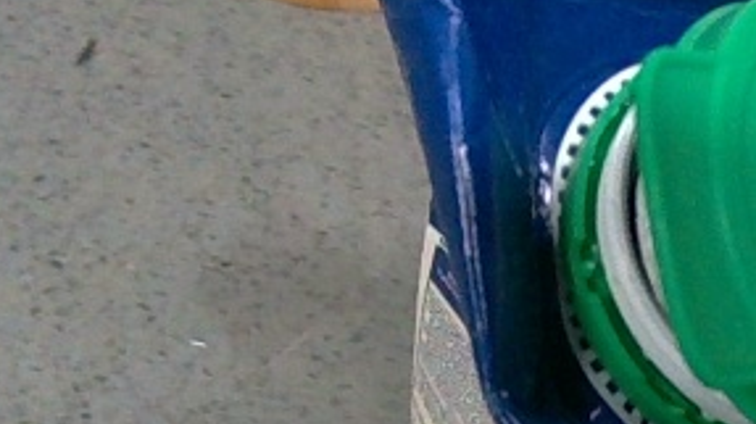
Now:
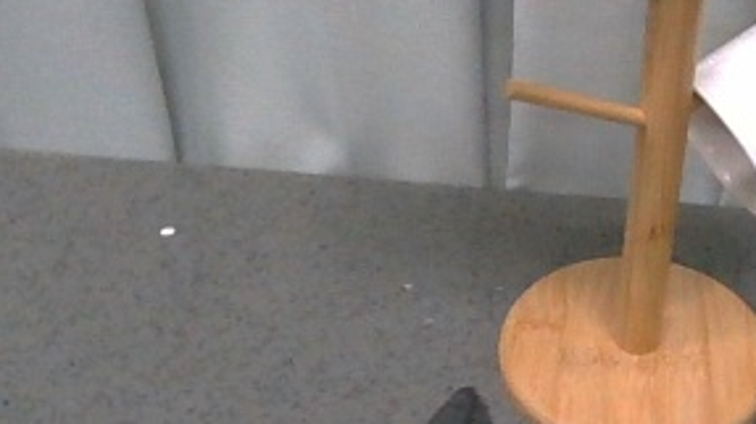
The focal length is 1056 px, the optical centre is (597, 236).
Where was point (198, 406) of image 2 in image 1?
out of view
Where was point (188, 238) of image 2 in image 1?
out of view
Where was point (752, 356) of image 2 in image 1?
out of view
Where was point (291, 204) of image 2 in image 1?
out of view
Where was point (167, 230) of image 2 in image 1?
out of view
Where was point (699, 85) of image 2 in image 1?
out of view
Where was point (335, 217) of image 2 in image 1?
out of view
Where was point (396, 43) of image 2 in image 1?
out of view
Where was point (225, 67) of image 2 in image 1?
out of view
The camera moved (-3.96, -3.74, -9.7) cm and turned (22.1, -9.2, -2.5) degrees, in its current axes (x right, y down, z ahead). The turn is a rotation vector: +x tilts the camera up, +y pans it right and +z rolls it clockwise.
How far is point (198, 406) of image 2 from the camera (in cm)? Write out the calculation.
In image 1: out of view, so can't triangulate
Depth ≈ 46.3 cm
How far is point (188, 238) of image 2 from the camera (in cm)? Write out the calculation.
In image 1: out of view, so can't triangulate
Depth ≈ 56.0 cm
